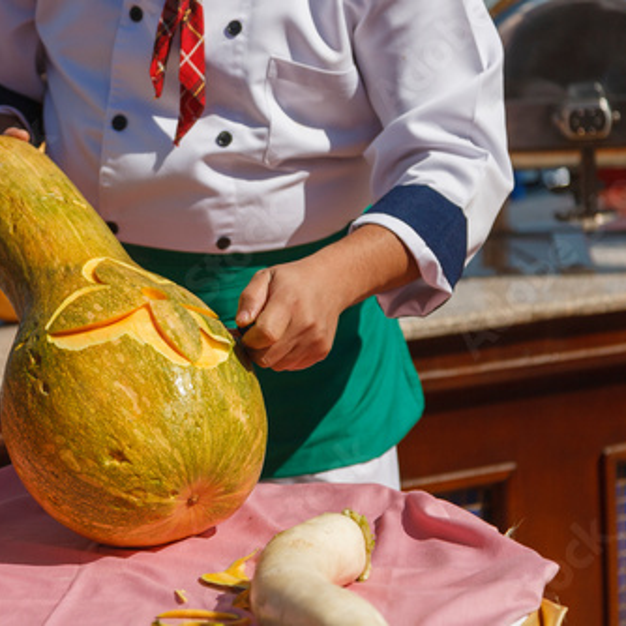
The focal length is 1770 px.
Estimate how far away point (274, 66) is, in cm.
187.1
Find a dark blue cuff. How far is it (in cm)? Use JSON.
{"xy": [432, 223], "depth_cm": 176.4}
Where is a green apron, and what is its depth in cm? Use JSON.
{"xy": [325, 390], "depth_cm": 203.1}
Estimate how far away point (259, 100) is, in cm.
187.8
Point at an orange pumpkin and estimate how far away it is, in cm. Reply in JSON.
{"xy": [102, 362], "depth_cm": 167.6}
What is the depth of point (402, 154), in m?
1.828
